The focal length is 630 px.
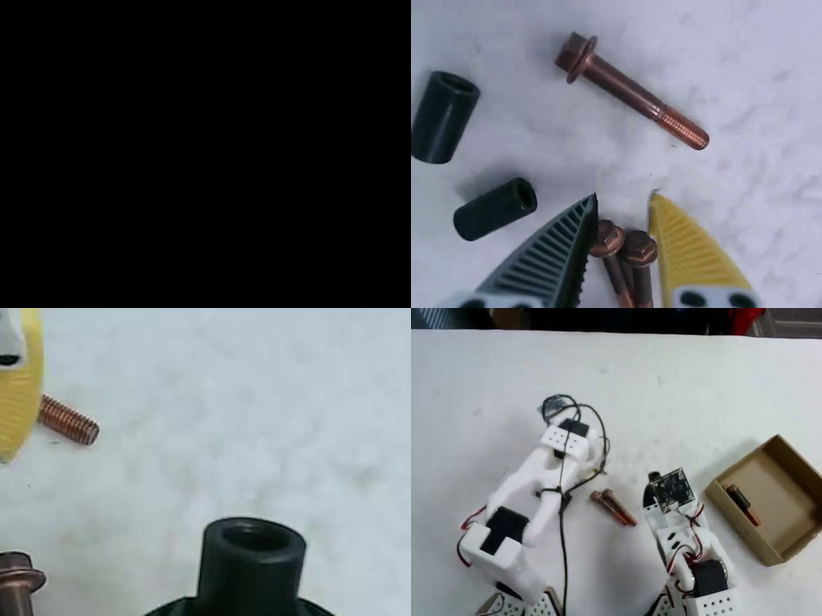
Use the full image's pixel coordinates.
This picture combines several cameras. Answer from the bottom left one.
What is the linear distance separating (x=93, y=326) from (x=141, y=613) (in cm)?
13.0

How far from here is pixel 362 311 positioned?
0.305 meters

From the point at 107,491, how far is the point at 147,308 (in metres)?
0.096

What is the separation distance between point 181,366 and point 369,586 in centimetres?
12.0

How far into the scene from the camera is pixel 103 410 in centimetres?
25.5

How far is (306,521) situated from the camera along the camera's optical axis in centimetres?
23.4

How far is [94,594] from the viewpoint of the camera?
8.30 inches

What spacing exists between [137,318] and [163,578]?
12.3 centimetres

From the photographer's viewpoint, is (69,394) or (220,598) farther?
(69,394)

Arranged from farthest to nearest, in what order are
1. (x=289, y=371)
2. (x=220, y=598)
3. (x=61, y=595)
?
(x=289, y=371)
(x=61, y=595)
(x=220, y=598)

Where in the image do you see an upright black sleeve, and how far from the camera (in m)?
(247, 608), 0.116 m

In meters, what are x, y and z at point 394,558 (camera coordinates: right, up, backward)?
(0.070, -0.036, -0.229)

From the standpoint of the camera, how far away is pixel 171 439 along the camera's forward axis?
0.250 m

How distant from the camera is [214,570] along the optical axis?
0.118 metres

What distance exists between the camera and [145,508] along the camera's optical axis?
9.13 inches

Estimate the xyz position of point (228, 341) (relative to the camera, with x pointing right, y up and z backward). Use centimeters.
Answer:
(1.0, 5.3, -28.4)

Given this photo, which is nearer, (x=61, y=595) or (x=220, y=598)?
(x=220, y=598)

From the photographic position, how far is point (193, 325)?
287 millimetres
